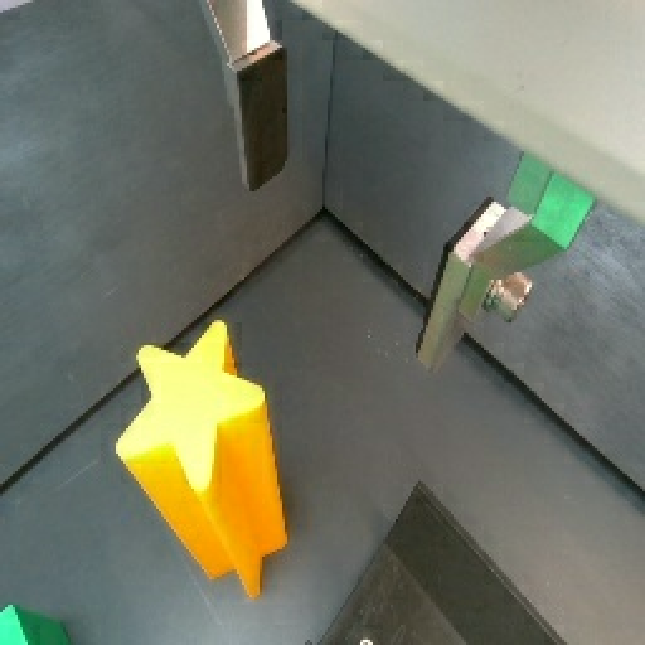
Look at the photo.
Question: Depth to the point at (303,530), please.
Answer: approximately 10.7 in

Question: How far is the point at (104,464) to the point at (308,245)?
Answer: approximately 9.0 in

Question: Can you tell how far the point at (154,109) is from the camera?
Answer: approximately 10.1 in

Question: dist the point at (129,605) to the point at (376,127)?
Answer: approximately 12.4 in

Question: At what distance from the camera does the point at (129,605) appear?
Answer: approximately 9.8 in

